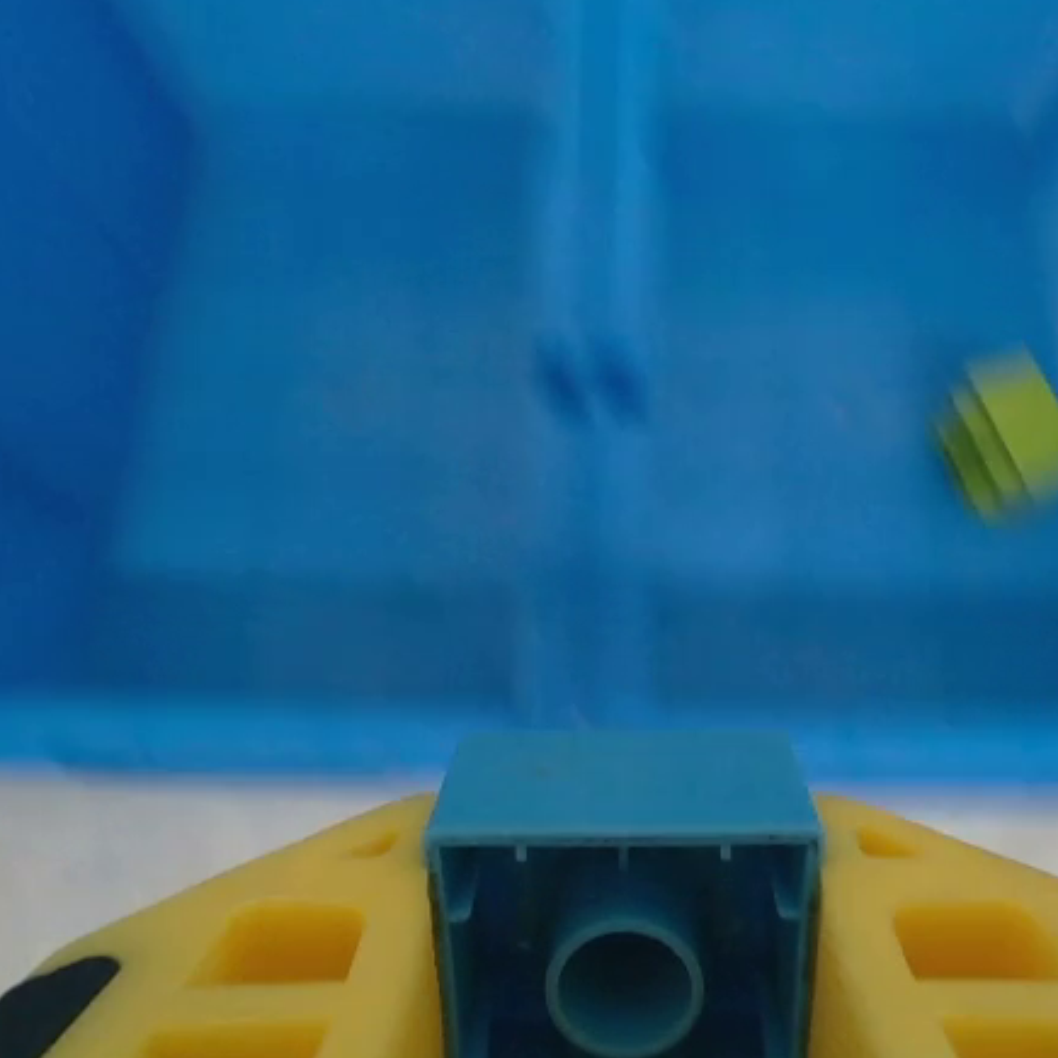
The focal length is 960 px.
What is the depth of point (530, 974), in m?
0.071
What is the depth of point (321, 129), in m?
0.321
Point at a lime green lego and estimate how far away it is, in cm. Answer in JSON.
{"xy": [1013, 447], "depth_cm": 25.2}
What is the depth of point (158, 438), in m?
0.282
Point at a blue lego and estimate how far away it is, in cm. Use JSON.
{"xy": [624, 877], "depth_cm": 7.1}
